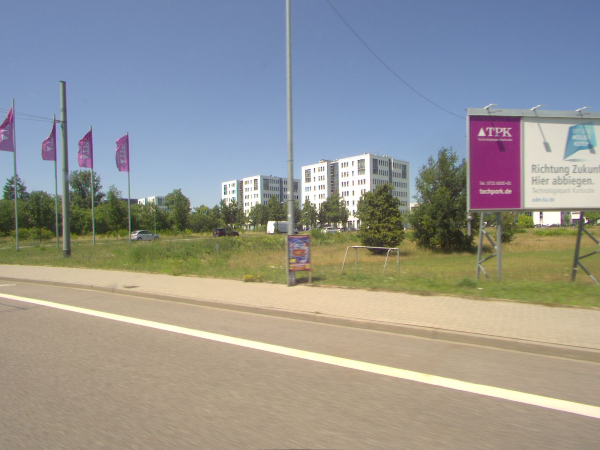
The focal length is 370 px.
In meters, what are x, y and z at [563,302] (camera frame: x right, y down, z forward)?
(4.84, 1.36, 6.78)

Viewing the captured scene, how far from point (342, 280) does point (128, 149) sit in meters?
38.4

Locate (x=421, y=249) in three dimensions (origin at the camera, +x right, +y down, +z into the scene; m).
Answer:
(15.97, 3.17, 48.42)

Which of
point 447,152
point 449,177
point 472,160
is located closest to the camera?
point 472,160

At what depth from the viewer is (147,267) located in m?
13.1

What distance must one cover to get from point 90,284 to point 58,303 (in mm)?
2263

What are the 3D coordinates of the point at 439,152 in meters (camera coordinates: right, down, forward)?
(18.91, -9.45, 50.28)

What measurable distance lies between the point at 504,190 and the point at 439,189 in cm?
3302

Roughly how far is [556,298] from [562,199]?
10876mm

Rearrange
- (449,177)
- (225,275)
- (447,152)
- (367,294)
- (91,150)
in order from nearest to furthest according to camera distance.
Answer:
(367,294) < (225,275) < (91,150) < (449,177) < (447,152)

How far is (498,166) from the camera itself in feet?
49.9

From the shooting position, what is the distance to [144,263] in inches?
550

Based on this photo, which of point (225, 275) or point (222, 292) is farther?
point (225, 275)

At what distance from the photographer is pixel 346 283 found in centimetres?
905

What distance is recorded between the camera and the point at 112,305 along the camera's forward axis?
7646 millimetres

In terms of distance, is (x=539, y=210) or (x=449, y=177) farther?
(x=449, y=177)

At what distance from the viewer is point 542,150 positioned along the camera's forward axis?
50.9 feet

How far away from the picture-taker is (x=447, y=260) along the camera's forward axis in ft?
131

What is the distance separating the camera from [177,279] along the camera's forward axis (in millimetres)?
10873

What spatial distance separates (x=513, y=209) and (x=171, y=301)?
45.4 ft

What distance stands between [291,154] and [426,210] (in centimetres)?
4205

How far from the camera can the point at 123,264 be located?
14.4m

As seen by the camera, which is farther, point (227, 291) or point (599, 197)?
point (599, 197)
